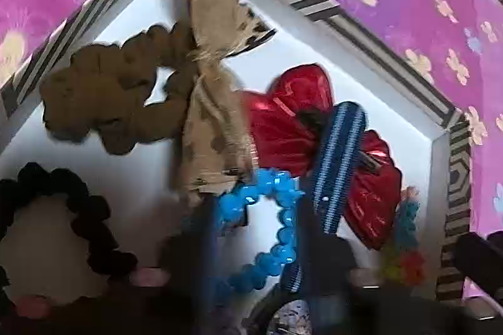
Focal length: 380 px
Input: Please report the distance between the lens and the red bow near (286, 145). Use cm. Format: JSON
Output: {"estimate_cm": 18.1}
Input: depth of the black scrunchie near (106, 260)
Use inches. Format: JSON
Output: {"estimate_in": 5.0}
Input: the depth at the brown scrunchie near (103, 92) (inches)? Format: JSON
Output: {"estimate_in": 5.3}
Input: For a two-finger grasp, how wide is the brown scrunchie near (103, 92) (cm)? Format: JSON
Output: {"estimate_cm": 4.1}
